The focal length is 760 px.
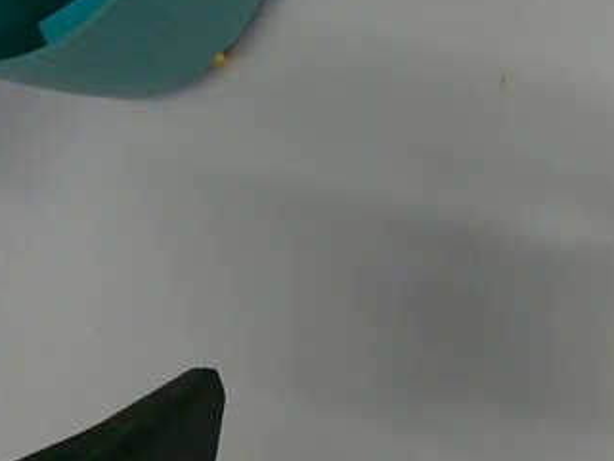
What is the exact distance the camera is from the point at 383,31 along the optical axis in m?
0.312

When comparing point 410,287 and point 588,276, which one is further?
point 410,287

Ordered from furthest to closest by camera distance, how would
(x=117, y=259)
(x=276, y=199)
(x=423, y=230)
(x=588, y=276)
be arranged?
(x=117, y=259) > (x=276, y=199) > (x=423, y=230) > (x=588, y=276)

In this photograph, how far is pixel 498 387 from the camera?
0.955 feet

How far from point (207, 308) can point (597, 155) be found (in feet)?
0.585

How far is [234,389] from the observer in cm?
33.6

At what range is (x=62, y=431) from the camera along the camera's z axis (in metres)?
0.371

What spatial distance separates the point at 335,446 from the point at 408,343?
2.18 inches

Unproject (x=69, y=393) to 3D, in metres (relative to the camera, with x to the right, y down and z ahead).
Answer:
(-0.109, 0.076, 0.370)

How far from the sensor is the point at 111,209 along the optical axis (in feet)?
1.183

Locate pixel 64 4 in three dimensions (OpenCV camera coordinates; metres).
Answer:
(-0.092, -0.087, 0.316)

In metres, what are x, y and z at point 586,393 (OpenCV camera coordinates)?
(0.108, 0.063, 0.277)

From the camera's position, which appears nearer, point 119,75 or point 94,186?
point 119,75

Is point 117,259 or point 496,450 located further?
point 117,259

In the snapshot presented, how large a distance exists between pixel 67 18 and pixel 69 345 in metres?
0.151

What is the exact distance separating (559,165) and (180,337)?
0.181 metres

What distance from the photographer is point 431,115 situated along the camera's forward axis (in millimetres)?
303

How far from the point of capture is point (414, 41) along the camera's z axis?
30.7cm

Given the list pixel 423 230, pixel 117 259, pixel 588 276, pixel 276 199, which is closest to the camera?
pixel 588 276

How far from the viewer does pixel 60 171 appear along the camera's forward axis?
371 millimetres

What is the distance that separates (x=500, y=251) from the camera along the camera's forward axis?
29.2cm

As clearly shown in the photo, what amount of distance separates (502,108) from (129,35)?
0.454 ft

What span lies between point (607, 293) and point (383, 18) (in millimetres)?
143
